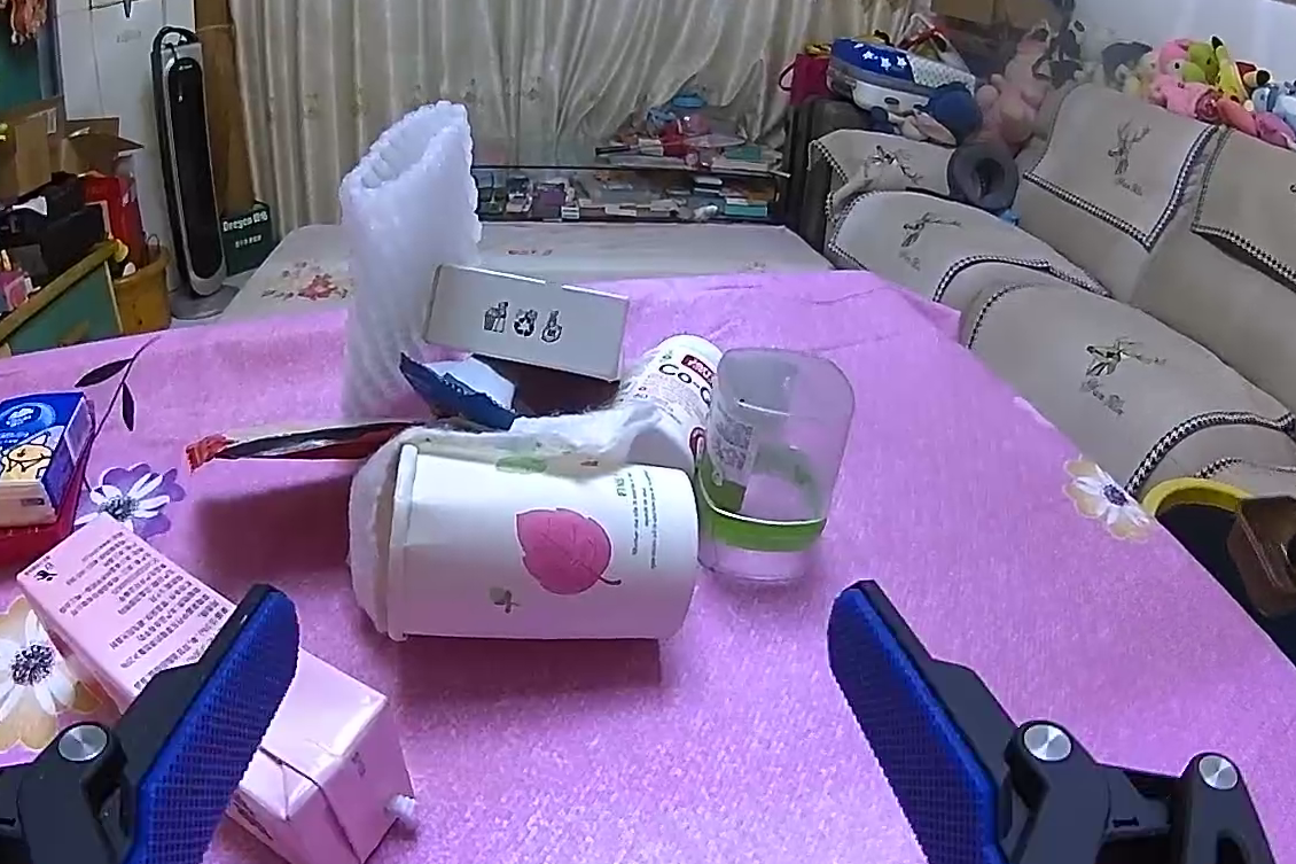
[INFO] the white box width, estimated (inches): 1
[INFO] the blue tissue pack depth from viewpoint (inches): 9
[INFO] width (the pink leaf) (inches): 1
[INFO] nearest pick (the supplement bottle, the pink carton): pink carton
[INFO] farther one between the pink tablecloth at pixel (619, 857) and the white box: white box
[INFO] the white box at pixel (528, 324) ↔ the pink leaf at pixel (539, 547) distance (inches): 4
